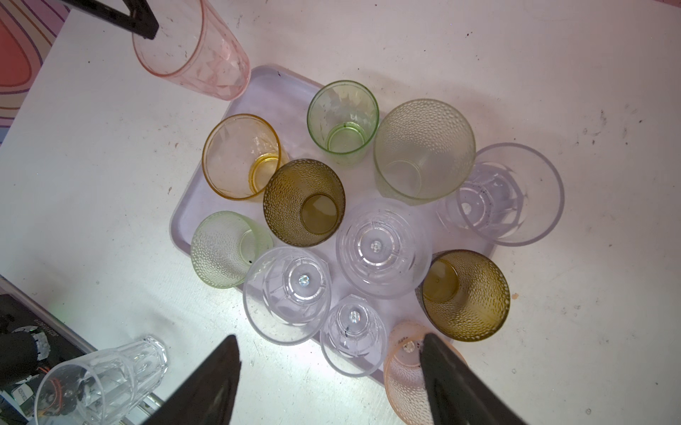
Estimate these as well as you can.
> how far apart the spot at pixel [597, 75] and the spot at pixel [49, 234]
In m, please. Number only.
0.799
> Which is closest to the camera between the spot at pixel [49, 234] and the spot at pixel [474, 295]?
spot at pixel [474, 295]
> please estimate depth for the spot at pixel [254, 93]
In m, please. Number only.
0.349
> Is the spot at pixel [161, 332] farther from the camera than the spot at pixel [377, 395]? (yes/no)
Yes
